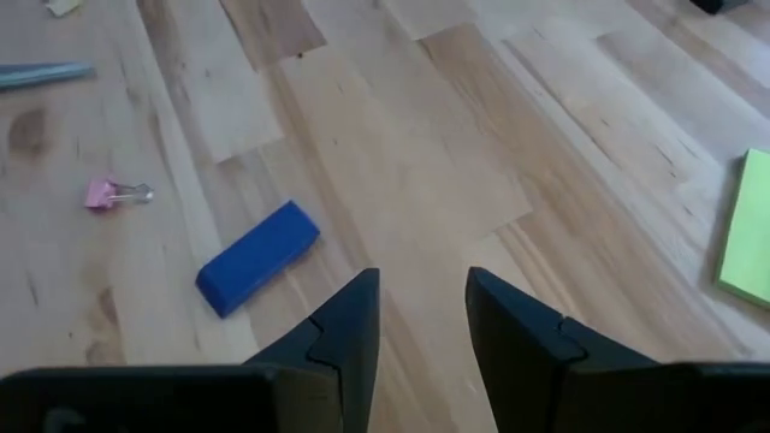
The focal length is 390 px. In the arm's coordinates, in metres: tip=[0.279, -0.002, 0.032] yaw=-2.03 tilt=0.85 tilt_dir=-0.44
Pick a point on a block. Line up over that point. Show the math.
Block: at (258, 255)
Where the gripper would land: (422, 322)
Error right in the image ≈ -0.064 m
Error up in the image ≈ 0.023 m
Image right, in the arm's axes = (cos(yaw), sin(yaw)) = (cos(-2.03), sin(-2.03)) = (-0.443, -0.896)
Image up, in the arm's axes = (-sin(yaw), cos(yaw)) = (0.896, -0.443)
Move = error right × image right + error up × image up = -0.064 × (-0.443, -0.896) + 0.023 × (0.896, -0.443) = (0.049, 0.047) m
Goal = tip + move = (0.279, -0.002) + (0.049, 0.047) = (0.328, 0.045) m
Length of the move = √(0.049² + 0.047²) = 0.068 m
Lined up to begin with (within 0.02 m)? 0.068 ≥ 0.02, so no
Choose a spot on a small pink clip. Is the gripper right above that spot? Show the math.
Small pink clip: at (111, 191)
Where the gripper would land: (422, 322)
Error right in the image ≈ -0.133 m
Error up in the image ≈ 0.052 m
Image right, in the arm's axes = (cos(yaw), sin(yaw)) = (cos(-2.03), sin(-2.03)) = (-0.443, -0.896)
Image up, in the arm's axes = (-sin(yaw), cos(yaw)) = (0.896, -0.443)
Move = error right × image right + error up × image up = -0.133 × (-0.443, -0.896) + 0.052 × (0.896, -0.443) = (0.106, 0.096) m
Goal = tip + move = (0.279, -0.002) + (0.106, 0.096) = (0.385, 0.094) m
Length of the move = √(0.106² + 0.096²) = 0.143 m
Lined up (within 0.02 m)? 0.143 ≥ 0.02, so no
